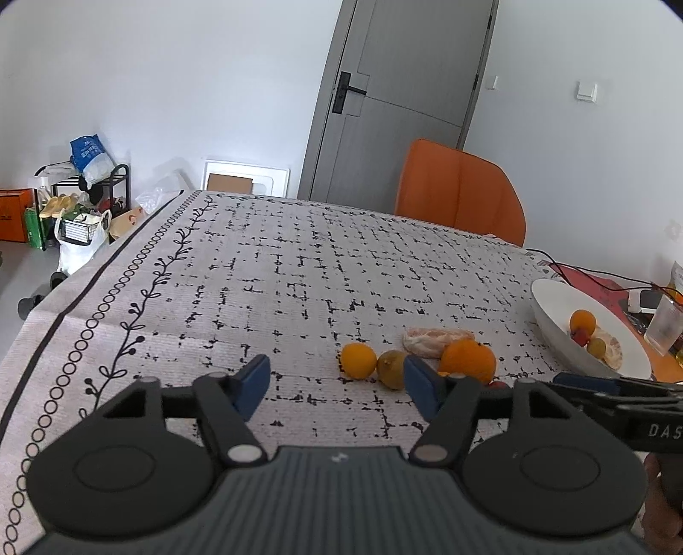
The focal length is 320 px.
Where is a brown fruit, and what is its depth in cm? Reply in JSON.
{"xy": [391, 368], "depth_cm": 19.8}
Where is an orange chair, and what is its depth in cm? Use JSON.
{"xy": [460, 192], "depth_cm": 84.5}
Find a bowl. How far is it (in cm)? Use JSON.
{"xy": [551, 299], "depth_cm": 35.2}
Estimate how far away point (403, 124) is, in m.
1.548
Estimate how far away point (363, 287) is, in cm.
30.6
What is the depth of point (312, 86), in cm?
138.3
